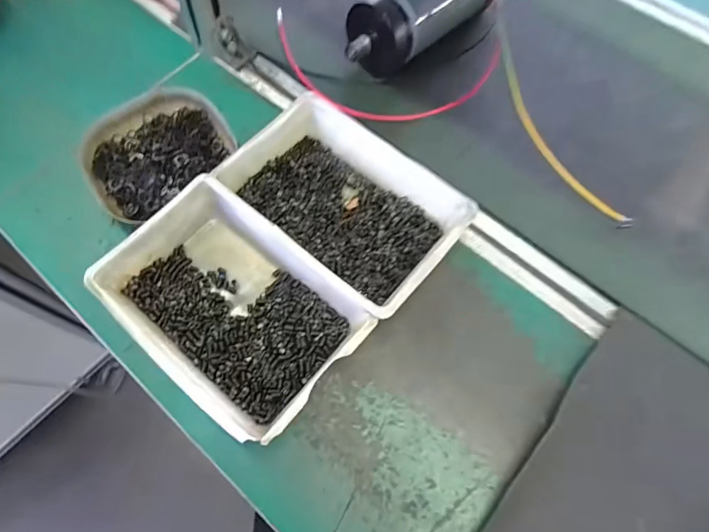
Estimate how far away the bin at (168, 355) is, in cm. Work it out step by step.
Opposite edges: (134, 231), (306, 403)
Real size ≈ 20.9 cm
Apparent size = √((306 − 134)² + (403 − 231)²) = 243 px
Focal length ≈ 410 px
Depth = focal length × real size / apparent size = 410 × 20.9 / 243 = 35.3 cm
